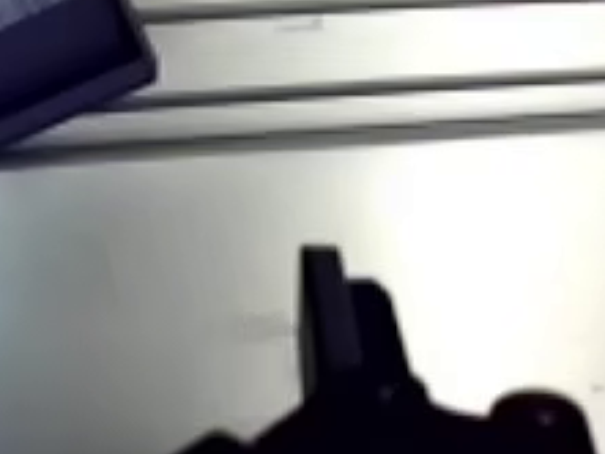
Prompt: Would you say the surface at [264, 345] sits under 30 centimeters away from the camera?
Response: nope

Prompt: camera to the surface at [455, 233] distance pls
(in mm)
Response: I'd say 631 millimeters.

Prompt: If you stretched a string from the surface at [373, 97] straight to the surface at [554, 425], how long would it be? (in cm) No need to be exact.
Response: I get 49 centimeters.

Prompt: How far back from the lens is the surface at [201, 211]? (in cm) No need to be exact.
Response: The depth is 61 centimeters.

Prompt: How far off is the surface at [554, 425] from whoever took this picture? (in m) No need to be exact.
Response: Depth: 0.12 meters.

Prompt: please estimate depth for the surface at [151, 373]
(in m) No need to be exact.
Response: Depth: 0.65 meters.

